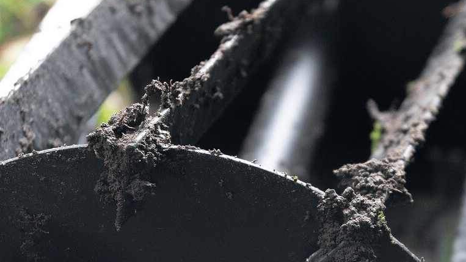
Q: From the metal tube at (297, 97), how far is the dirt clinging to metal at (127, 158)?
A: Estimated: 25 cm.
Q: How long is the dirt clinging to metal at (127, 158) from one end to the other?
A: It's about 6 cm long.
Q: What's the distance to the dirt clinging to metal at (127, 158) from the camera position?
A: That's 43 cm.
